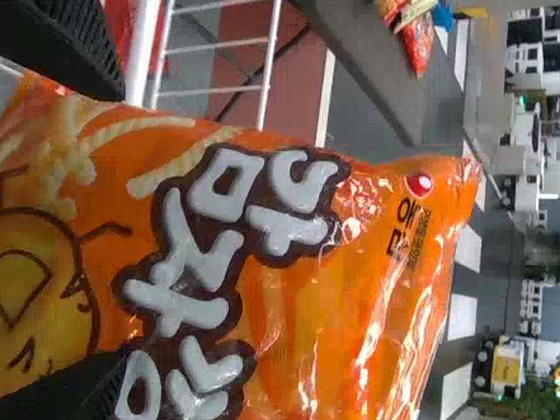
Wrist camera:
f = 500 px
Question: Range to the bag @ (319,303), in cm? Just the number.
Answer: 17.1

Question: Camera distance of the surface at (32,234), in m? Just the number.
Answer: 0.199

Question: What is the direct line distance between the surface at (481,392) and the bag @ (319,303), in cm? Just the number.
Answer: 715.8

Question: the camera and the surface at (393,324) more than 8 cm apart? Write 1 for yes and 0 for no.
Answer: 1

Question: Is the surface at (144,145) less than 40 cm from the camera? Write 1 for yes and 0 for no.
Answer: 1

